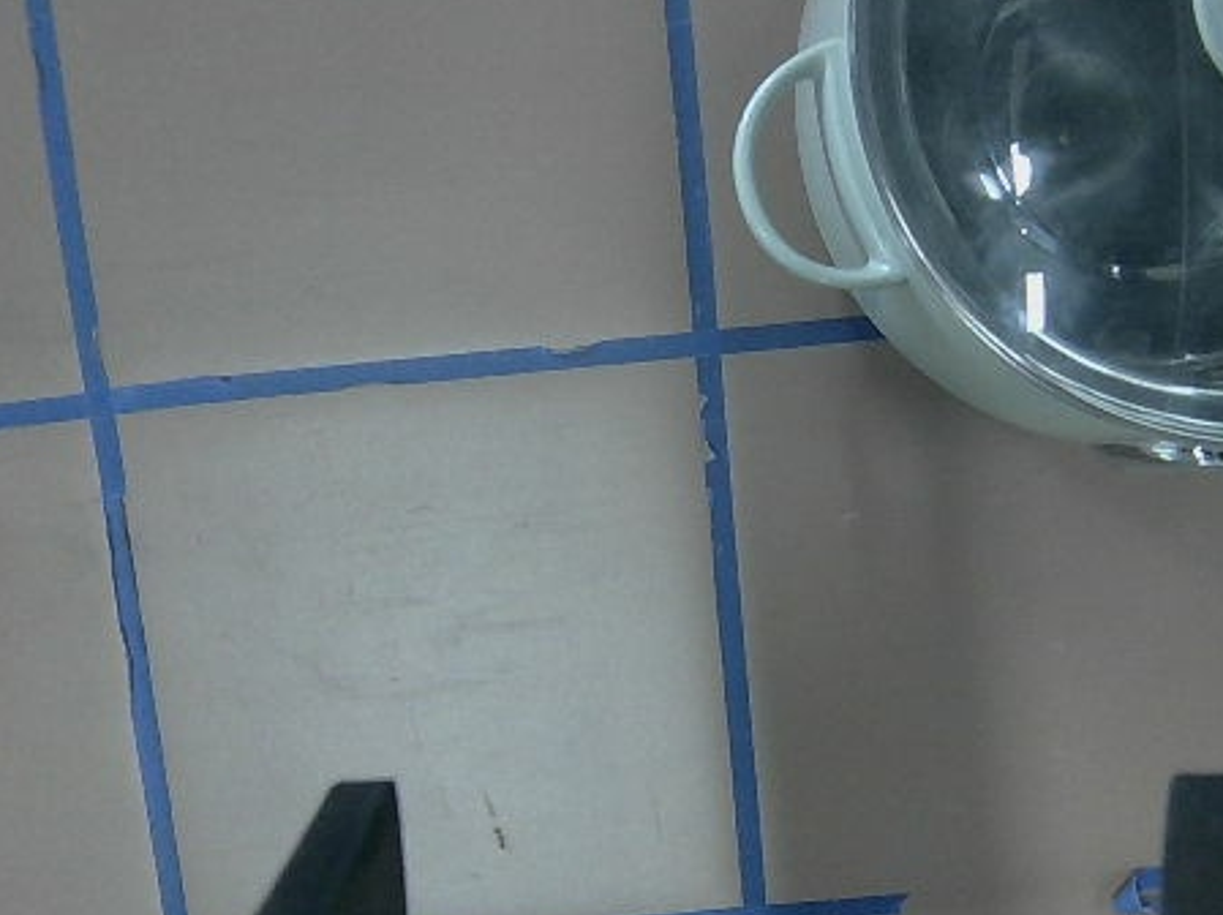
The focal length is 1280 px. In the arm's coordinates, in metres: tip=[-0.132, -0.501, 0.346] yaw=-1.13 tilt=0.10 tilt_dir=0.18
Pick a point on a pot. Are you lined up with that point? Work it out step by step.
Pot: at (1167, 137)
Going straight down, the gripper lands at: (717, 508)
Offset right in the picture ≈ 0.144 m
Offset up in the picture ≈ 0.125 m
Picture right, in the arm's axes = (cos(yaw), sin(yaw)) = (cos(-1.13), sin(-1.13)) = (0.427, -0.904)
Picture up, in the arm's axes = (-sin(yaw), cos(yaw)) = (0.904, 0.427)
Move = offset right × picture right + offset up × picture up = 0.144 × (0.427, -0.904) + 0.125 × (0.904, 0.427) = (0.174, -0.077) m
Target = tip + move = (-0.132, -0.501) + (0.174, -0.077) = (0.042, -0.578) m
Length of the move = √(0.174² + (-0.077)²) = 0.190 m
Lined up (within 0.02 m)? 0.190 ≥ 0.02, so no
